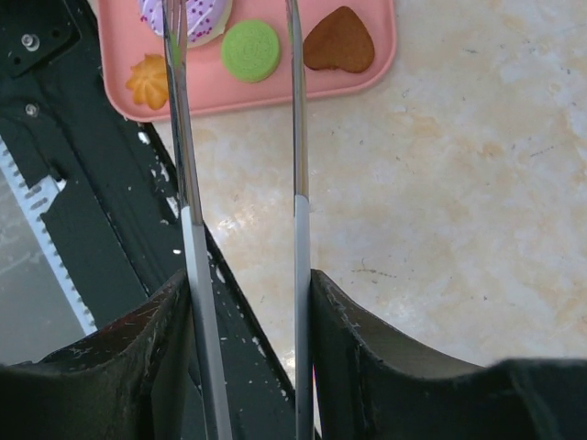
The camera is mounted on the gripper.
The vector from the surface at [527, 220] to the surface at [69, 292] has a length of 35.7 centimetres.
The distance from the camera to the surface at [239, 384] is 30.8 centimetres.
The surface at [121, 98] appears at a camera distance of 30.3 centimetres.
